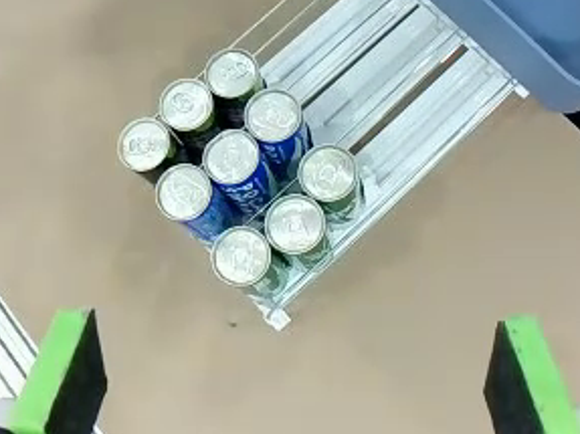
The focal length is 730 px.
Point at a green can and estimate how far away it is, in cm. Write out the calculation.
Pixel: (328, 172)
Edges: (300, 183), (360, 183)
Size in pixels = 360 - 300 = 60 px
Actual size ≈ 5.2 cm
Distance = focal length · actual size / size in pixels = 730 · 5.2 / 60 = 63.3 cm
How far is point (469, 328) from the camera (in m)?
0.700
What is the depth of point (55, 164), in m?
0.819
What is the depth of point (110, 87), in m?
0.840
